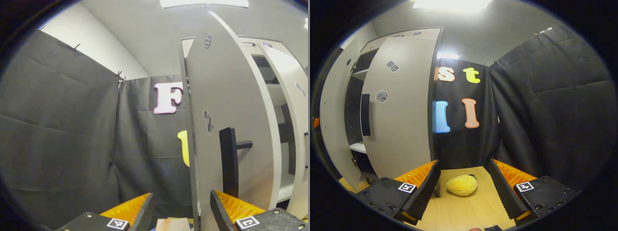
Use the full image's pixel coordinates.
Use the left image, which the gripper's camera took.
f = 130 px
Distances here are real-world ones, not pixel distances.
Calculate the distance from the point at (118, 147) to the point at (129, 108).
Roughly 0.400 meters in a straight line.

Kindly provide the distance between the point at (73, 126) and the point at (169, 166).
That's roughly 0.742 meters.

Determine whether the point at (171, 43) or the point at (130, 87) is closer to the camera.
Should be the point at (130, 87).

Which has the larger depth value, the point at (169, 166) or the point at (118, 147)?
My answer is the point at (118, 147).

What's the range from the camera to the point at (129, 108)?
It's about 1.144 meters away.

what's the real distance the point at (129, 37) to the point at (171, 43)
Around 0.797 meters.

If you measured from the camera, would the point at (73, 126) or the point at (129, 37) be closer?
Looks like the point at (73, 126).

